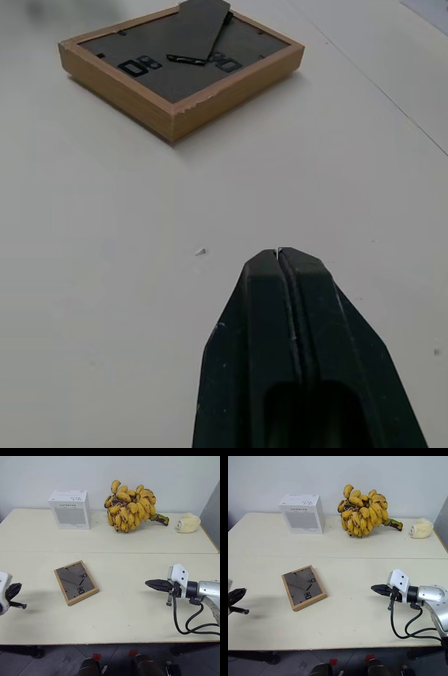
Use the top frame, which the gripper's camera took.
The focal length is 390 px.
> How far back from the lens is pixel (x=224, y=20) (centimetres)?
34.4 cm
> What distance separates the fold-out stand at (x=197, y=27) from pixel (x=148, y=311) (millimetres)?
251 mm
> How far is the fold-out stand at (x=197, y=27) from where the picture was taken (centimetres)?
32.5 cm
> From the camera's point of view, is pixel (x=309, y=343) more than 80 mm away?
nope
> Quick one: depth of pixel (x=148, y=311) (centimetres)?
18.1 cm
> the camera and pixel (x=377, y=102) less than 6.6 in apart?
nope
